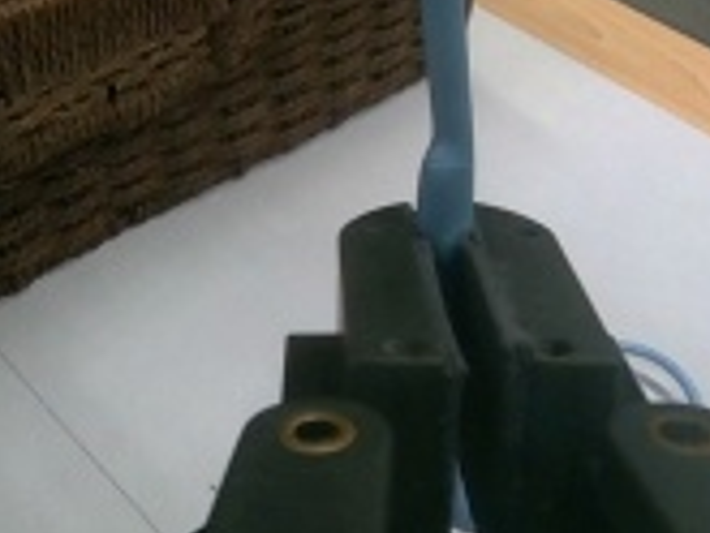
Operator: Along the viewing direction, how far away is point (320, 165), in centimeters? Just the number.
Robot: 38.6
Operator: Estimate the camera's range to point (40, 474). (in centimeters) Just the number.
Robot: 28.3
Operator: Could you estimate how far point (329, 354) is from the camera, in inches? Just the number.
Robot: 3.5
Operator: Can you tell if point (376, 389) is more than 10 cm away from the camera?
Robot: Nope.
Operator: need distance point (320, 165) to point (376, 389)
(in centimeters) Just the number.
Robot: 31.2
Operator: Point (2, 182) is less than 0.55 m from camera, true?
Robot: Yep.
